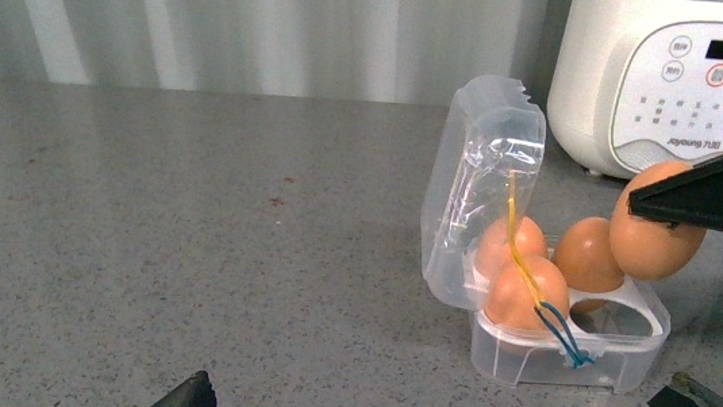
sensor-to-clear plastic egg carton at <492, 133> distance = 207 mm
